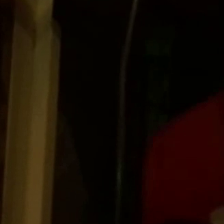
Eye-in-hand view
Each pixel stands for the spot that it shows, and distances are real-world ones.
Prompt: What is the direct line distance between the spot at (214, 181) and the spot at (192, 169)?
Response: 1.0cm

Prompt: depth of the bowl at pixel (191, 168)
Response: 17.8cm

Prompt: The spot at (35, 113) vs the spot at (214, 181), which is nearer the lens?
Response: the spot at (214, 181)

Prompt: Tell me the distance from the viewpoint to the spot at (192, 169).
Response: 17.7cm

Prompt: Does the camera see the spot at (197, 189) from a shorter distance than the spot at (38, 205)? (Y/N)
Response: Y

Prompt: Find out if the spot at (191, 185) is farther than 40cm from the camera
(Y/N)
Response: N

